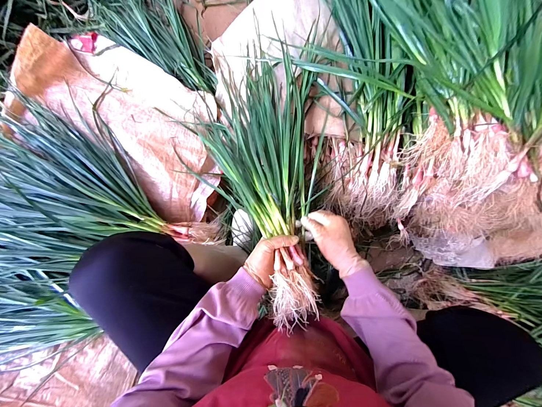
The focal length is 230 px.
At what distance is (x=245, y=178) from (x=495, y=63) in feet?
1.602

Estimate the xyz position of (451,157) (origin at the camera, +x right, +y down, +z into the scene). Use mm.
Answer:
(337, -85, 436)

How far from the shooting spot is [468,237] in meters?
0.558

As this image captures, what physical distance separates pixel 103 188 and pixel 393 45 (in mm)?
755

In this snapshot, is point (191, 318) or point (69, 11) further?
point (69, 11)

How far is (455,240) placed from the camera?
565 mm

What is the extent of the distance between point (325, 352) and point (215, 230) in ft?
1.501

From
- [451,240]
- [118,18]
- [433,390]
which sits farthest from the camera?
[118,18]

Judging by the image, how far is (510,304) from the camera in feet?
2.265

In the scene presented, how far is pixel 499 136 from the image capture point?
15.77 inches

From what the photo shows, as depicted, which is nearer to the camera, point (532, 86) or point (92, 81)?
point (532, 86)

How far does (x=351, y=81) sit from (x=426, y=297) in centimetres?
71.1

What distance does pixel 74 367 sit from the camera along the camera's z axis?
595mm

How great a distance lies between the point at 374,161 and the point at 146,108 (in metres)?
0.654

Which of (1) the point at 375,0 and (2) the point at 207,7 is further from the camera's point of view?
(2) the point at 207,7

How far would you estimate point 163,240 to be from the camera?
0.390m

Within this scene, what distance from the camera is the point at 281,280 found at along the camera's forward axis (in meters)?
0.371

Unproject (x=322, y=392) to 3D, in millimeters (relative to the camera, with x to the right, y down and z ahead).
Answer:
(51, 187, 231)

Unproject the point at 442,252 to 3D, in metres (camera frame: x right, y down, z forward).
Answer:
(0.437, 0.125, 0.595)

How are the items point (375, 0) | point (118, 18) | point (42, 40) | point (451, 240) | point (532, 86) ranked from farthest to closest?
point (118, 18)
point (42, 40)
point (451, 240)
point (375, 0)
point (532, 86)

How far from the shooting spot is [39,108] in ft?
2.137

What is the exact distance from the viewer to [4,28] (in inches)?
27.58

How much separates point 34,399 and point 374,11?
1.175 m
